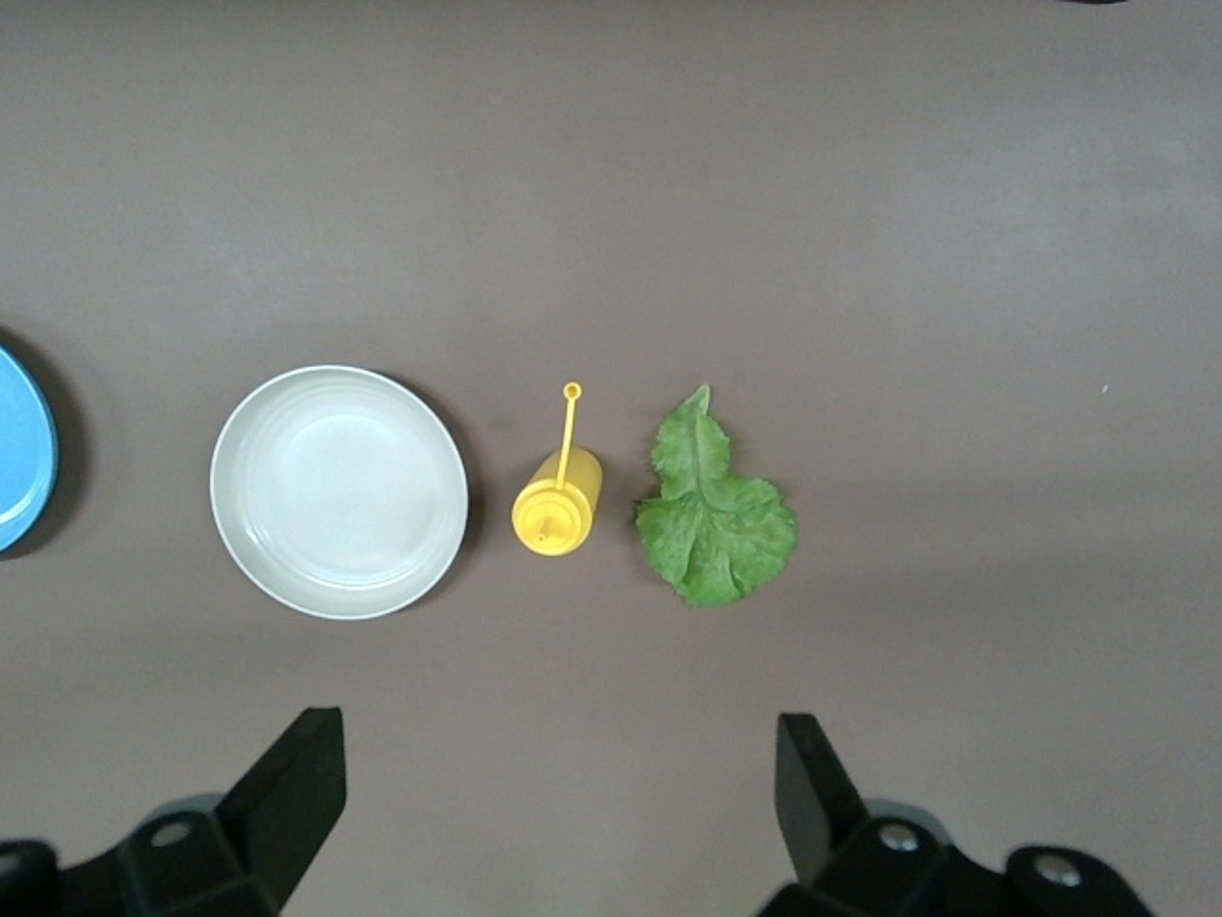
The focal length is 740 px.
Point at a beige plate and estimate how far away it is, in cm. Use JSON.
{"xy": [340, 490], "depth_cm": 58.3}
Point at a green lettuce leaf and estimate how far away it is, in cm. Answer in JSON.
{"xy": [713, 505], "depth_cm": 56.8}
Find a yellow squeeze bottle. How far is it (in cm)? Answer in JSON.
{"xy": [554, 505], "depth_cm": 43.0}
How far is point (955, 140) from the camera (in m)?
0.534
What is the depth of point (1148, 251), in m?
0.543
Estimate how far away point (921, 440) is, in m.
0.570
